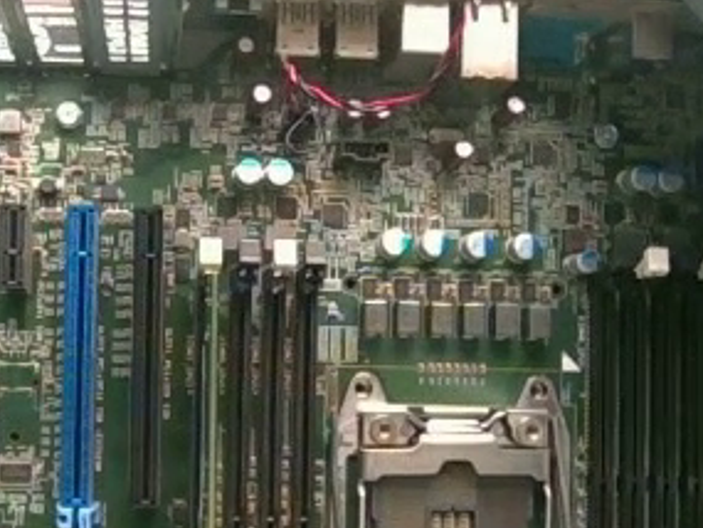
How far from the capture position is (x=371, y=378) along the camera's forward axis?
12.12 inches

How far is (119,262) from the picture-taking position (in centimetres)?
29.7

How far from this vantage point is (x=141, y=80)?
0.305 metres

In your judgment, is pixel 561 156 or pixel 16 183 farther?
pixel 561 156

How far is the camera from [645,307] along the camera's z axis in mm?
327

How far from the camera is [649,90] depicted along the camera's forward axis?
340 mm

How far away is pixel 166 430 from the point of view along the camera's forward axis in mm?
294

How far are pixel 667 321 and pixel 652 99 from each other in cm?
7.3

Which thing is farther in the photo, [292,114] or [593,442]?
[593,442]

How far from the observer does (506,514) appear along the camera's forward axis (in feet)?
1.016

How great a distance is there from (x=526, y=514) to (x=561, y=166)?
112mm

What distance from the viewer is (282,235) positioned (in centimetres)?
30.4

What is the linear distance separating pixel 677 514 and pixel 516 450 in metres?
0.059

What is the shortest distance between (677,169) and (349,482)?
148 millimetres

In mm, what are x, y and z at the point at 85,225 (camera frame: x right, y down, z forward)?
(-81, -12, 289)

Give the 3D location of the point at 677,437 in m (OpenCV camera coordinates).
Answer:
(0.103, 0.056, 0.326)

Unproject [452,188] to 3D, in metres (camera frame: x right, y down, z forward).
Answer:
(0.031, -0.023, 0.322)

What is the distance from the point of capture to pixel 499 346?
31.9 cm

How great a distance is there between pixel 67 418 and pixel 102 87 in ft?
0.341

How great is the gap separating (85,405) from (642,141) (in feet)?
0.651
